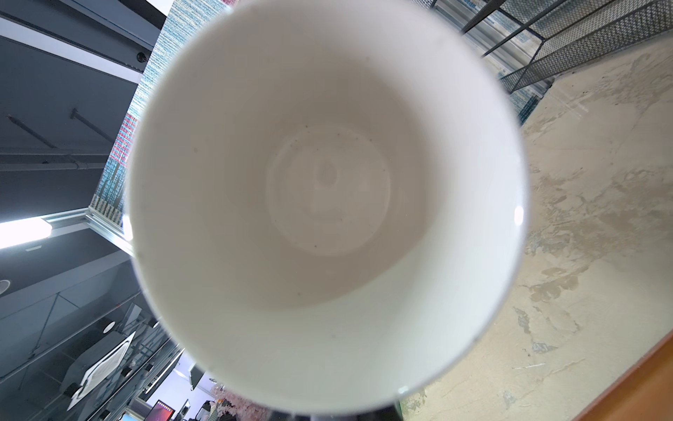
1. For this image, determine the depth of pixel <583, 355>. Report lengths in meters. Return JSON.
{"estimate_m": 0.247}
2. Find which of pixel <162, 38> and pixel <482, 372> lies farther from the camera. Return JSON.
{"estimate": "pixel <162, 38>"}
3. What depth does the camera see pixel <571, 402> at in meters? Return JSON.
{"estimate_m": 0.235}
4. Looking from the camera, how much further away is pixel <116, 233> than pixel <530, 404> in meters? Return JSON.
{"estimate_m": 0.488}
